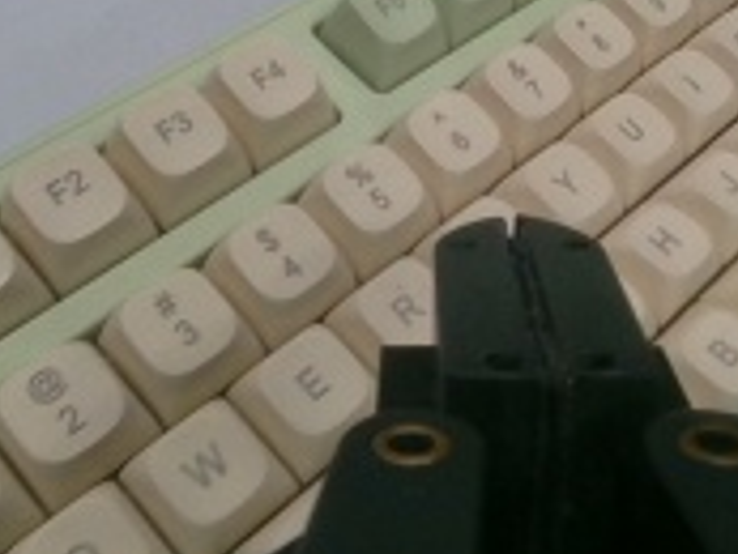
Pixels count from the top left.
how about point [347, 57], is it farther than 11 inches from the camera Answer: No
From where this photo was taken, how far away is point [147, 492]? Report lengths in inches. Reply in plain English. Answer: The depth is 4.9 inches.
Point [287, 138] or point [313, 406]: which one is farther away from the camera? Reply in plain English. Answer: That would be point [287, 138].
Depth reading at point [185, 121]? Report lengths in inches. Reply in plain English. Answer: I'd estimate 5.9 inches.
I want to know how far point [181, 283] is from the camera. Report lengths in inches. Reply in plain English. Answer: 5.4 inches.
